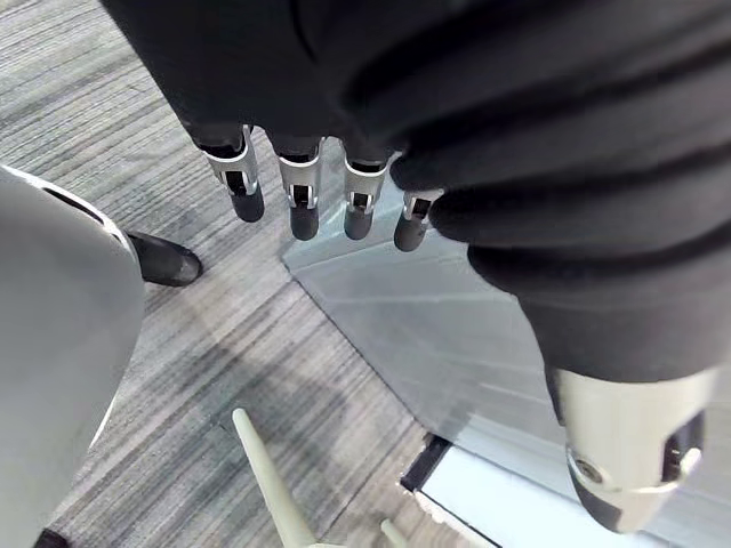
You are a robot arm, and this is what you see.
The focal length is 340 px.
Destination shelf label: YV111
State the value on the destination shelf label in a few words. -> YV111
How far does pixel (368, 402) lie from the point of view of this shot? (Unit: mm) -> approximately 714 mm
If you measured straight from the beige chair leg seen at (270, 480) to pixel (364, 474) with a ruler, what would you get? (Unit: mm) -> approximately 356 mm
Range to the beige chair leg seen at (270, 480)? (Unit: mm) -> approximately 397 mm
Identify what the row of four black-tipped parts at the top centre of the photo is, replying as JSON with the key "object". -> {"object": "robot fingers"}
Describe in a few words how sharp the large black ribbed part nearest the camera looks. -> Blurry and out of focus
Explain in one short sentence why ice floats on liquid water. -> Ice floats because it is less dense than liquid water.
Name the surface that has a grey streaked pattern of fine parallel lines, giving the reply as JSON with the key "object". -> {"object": "floor"}
